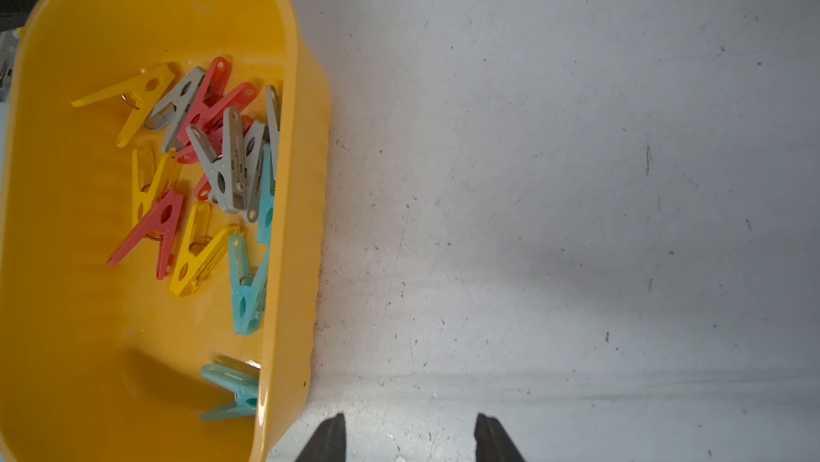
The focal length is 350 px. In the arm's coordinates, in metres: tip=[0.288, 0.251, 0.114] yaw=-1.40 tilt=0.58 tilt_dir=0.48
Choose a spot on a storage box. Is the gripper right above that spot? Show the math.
Storage box: pixel (313, 198)
Spot straight below the gripper: (449, 353)
Offset right in the picture ≈ -0.068 m
Offset up in the picture ≈ 0.078 m
Picture right, in the arm's axes = (cos(yaw), sin(yaw)) = (cos(-1.40), sin(-1.40)) = (0.170, -0.985)
Picture up, in the arm's axes = (-sin(yaw), cos(yaw)) = (0.985, 0.170)
Move = offset right × picture right + offset up × picture up = -0.068 × (0.170, -0.985) + 0.078 × (0.985, 0.170) = (0.065, 0.080) m
New position = tip + move = (0.288, 0.251) + (0.065, 0.080) = (0.353, 0.331) m
Distance to move = √(0.065² + 0.080²) = 0.103 m
Lined up (within 0.02 m)? 0.103 ≥ 0.02, so no
